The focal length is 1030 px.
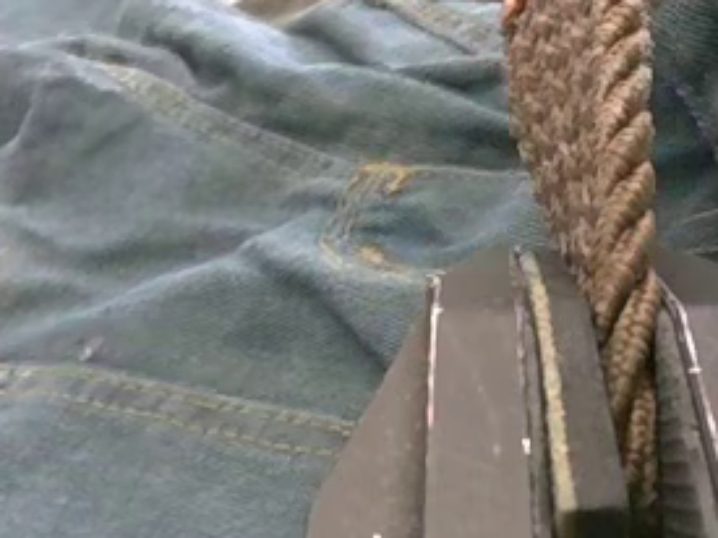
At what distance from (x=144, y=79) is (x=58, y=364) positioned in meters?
0.114

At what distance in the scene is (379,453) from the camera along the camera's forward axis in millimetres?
67

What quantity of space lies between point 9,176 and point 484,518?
0.302 m

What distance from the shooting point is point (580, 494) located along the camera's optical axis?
0.061 meters

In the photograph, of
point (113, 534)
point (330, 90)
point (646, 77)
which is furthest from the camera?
point (330, 90)

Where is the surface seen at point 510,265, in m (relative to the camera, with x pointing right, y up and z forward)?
(0.012, 0.000, 0.082)

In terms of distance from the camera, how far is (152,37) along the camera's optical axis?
37.1cm

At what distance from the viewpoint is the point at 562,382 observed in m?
0.068

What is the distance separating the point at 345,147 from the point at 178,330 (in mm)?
70

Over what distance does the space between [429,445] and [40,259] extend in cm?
25.6

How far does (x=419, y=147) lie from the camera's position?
0.278 m

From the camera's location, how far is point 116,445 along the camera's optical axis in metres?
0.239

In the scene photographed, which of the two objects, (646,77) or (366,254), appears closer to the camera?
(646,77)

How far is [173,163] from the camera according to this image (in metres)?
0.313

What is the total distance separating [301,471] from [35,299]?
0.115 metres

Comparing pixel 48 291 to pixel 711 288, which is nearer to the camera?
pixel 711 288

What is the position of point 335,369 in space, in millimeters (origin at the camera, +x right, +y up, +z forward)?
(-5, -22, 231)

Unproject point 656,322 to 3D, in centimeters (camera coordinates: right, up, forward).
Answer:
(2.2, -0.4, 7.4)

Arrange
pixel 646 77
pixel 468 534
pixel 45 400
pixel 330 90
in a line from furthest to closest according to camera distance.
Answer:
pixel 330 90
pixel 45 400
pixel 646 77
pixel 468 534

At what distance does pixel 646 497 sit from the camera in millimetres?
68

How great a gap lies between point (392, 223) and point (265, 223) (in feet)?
0.132

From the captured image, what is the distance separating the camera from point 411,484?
0.213 ft

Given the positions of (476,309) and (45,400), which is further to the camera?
(45,400)
